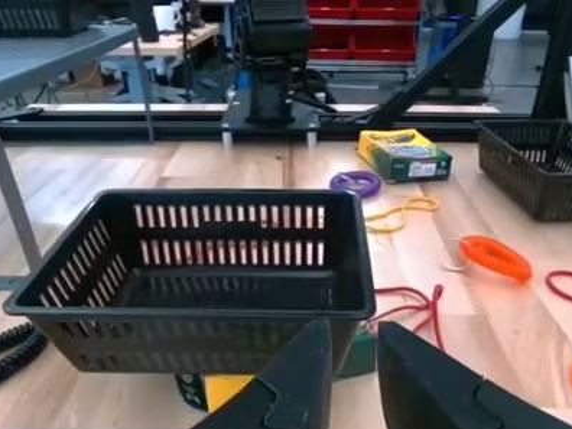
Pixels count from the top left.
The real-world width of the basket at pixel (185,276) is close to 15.1 cm.
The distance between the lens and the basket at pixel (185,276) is 29.5 cm.
